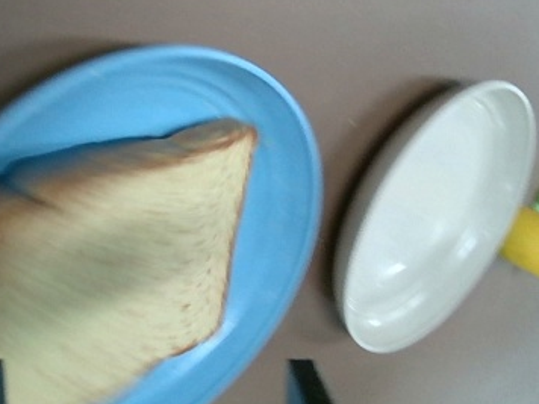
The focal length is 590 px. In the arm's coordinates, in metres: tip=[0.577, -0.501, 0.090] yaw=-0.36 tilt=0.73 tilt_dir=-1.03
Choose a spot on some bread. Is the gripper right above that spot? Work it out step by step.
Bread: pixel (82, 277)
Spot straight below the gripper: (52, 264)
Offset right in the picture ≈ 0.010 m
Offset up in the picture ≈ -0.010 m
Picture right, in the arm's axes = (cos(yaw), sin(yaw)) = (cos(-0.36), sin(-0.36)) = (0.936, -0.352)
Picture up, in the arm's axes = (-sin(yaw), cos(yaw)) = (0.352, 0.936)
Move = offset right · picture right + offset up · picture up = 0.010 · (0.936, -0.352) + (-0.010) · (0.352, 0.936) = (0.006, -0.013) m
New position = tip + move = (0.577, -0.501) + (0.006, -0.013) = (0.583, -0.514) m
Distance to move = √(0.006² + (-0.013)²) = 0.014 m
Lined up (within 0.02 m)? 0.014 < 0.02, so yes
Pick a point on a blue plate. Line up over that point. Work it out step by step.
Blue plate: pixel (146, 91)
Spot straight below the gripper: (52, 264)
Offset right in the picture ≈ 0.056 m
Offset up in the picture ≈ 0.045 m
Picture right, in the arm's axes = (cos(yaw), sin(yaw)) = (cos(-0.36), sin(-0.36)) = (0.936, -0.352)
Picture up, in the arm's axes = (-sin(yaw), cos(yaw)) = (0.352, 0.936)
Move = offset right · picture right + offset up · picture up = 0.056 · (0.936, -0.352) + 0.045 · (0.352, 0.936) = (0.068, 0.022) m
New position = tip + move = (0.577, -0.501) + (0.068, 0.022) = (0.645, -0.479) m
Distance to move = √(0.068² + 0.022²) = 0.071 m
Lined up before moving (within 0.02 m)? 0.071 ≥ 0.02, so no
